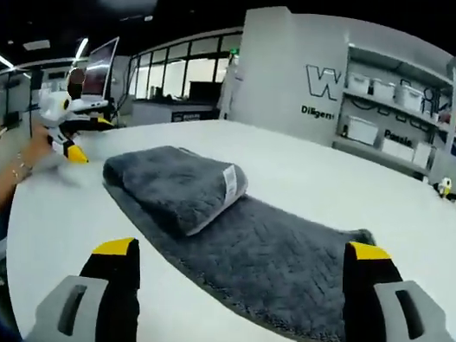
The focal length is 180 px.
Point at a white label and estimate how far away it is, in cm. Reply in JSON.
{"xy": [230, 177], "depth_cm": 25.0}
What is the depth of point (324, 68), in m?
2.210
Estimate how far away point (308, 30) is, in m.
2.142
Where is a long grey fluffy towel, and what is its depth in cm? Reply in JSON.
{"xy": [268, 262], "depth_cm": 17.8}
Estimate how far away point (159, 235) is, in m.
0.196
